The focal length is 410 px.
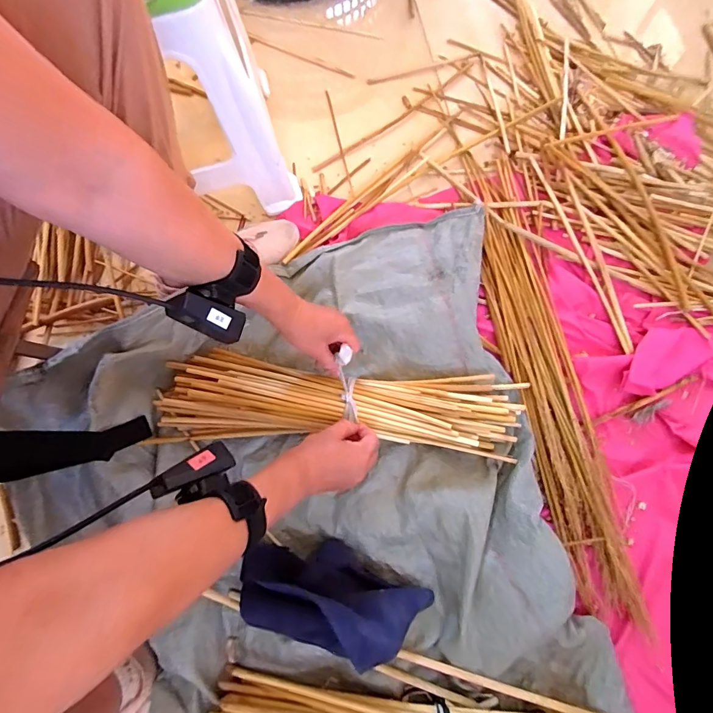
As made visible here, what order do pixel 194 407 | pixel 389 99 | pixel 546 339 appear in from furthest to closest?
pixel 389 99 → pixel 546 339 → pixel 194 407

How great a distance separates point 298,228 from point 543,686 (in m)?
0.723

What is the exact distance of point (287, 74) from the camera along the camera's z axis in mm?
788

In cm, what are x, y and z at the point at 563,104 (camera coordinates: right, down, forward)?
(36.3, -44.2, 71.2)

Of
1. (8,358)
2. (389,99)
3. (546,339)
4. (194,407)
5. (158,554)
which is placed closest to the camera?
(158,554)

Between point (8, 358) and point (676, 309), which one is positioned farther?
point (676, 309)

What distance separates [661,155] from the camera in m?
0.662

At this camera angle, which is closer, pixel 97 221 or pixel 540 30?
pixel 97 221

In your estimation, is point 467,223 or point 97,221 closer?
point 97,221

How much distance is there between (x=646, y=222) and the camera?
655mm

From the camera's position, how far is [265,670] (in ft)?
1.632

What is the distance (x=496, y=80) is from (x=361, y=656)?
3.076ft

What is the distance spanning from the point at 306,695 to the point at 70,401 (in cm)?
48.6

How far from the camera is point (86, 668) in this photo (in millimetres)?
209

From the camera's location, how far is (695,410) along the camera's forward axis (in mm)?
588

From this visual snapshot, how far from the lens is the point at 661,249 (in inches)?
25.36

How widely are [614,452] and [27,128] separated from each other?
0.700m

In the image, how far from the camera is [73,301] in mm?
645

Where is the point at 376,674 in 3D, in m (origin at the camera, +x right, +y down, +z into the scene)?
(0.024, 0.383, 0.489)

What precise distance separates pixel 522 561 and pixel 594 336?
34.5cm

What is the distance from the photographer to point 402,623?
465 mm

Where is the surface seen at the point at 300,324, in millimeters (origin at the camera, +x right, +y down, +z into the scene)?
(-64, -37, 464)

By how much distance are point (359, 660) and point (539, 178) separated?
0.741m
